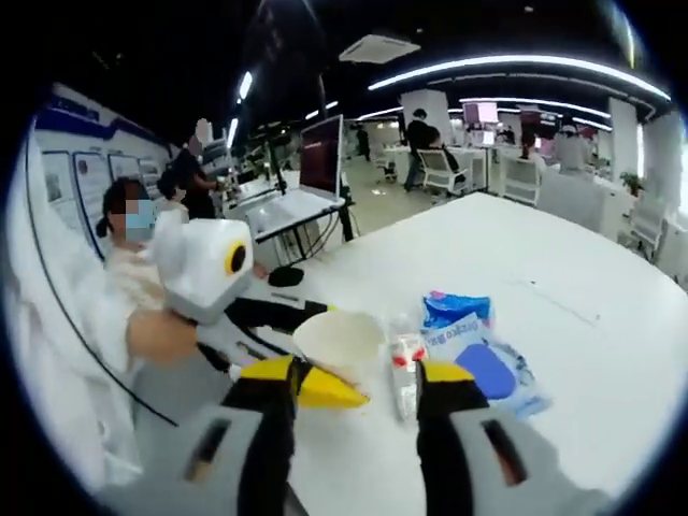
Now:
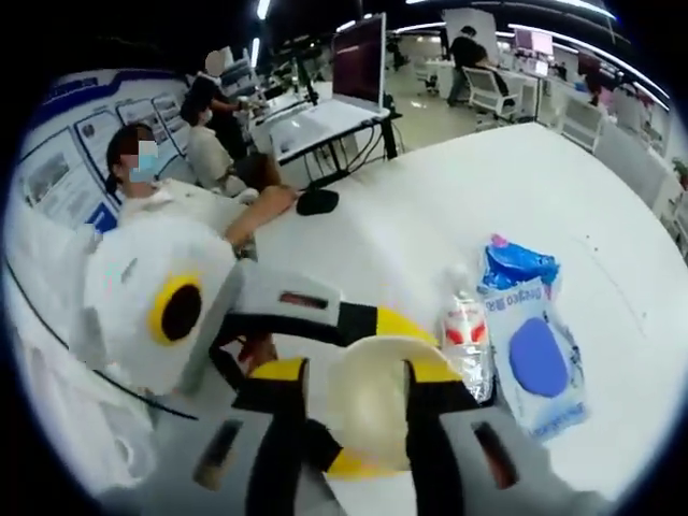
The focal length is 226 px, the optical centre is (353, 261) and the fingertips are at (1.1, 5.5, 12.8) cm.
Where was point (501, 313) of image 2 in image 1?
[443, 345]
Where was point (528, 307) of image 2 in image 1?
[467, 337]
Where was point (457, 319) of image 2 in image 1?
[400, 348]
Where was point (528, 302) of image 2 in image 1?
[466, 333]
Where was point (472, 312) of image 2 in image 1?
[412, 342]
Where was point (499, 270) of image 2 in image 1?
[438, 315]
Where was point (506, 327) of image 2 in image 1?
[449, 354]
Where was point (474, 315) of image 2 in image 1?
[414, 344]
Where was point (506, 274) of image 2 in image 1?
[445, 317]
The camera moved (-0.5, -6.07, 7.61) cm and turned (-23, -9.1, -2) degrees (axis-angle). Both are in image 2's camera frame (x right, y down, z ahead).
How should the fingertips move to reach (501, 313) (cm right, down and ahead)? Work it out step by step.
Same point in image 1: (443, 345)
Lens distortion: large, but it mostly cancels out here
Without the rotation = (443, 345) rotated by (23, 9.1, 2) degrees = (479, 257)
Disparity in y = 257 - 313 = -56 px
Pixels from centre = 257 - 261 = -4 px
Depth = (focal length * move down - pixels from centre * move ahead) / disparity = (226 * (-6.07) - (-4) * 7.61) / (-56) = (-1371.82 - (-30.44)) / (-56) = -1341.38 / (-56) = 24.0 cm
Right of the camera ~ 19.0 cm
Down from the camera ~ 6.7 cm
From the fingertips = (right, down, depth) - fingertips = (19.0, 6.7, 24.0) - (1.1, 5.5, 12.8) = (17.9, 1.2, 11.2) cm
Between the fingers? no
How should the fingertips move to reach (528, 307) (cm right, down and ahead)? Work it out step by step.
Same point in image 1: (467, 337)
Lens distortion: large, but it mostly cancels out here
Without the rotation = (467, 337) rotated by (23, 9.1, 2) degrees = (507, 251)
Disparity in y = 251 - 307 = -56 px
Pixels from centre = 251 - 261 = -10 px
Depth = (focal length * move down - pixels from centre * move ahead) / disparity = (226 * (-6.07) - (-10) * 7.61) / (-56) = (-1371.82 - (-76.1)) / (-56) = -1295.72 / (-56) = 23.1 cm
Right of the camera ~ 23.4 cm
Down from the camera ~ 6.3 cm
From the fingertips = (right, down, depth) - fingertips = (23.4, 6.3, 23.1) - (1.1, 5.5, 12.8) = (22.3, 0.8, 10.3) cm
Between the fingers? no
